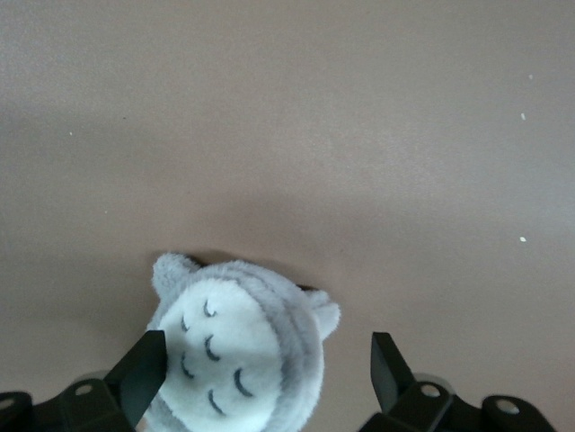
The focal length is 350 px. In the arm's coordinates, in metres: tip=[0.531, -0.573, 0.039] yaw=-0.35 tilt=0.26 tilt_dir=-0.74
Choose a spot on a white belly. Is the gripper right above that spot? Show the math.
White belly: at (235, 360)
Going straight down, the gripper lands at: (268, 351)
Error right in the image ≈ -0.017 m
Error up in the image ≈ 0.011 m, after correcting for the viewing angle (in raw pixels, the point is below the landing spot)
Image right, in the arm's axes = (cos(yaw), sin(yaw)) = (cos(-0.35), sin(-0.35)) = (0.939, -0.343)
Image up, in the arm's axes = (-sin(yaw), cos(yaw)) = (0.343, 0.939)
Move = error right × image right + error up × image up = -0.017 × (0.939, -0.343) + 0.011 × (0.343, 0.939) = (-0.012, 0.016) m
New position = tip + move = (0.531, -0.573) + (-0.012, 0.016) = (0.519, -0.557) m
Length of the move = √((-0.012)² + 0.016²) = 0.02000 m
Lined up (within 0.02 m)? 0.02000 ≥ 0.02, so no
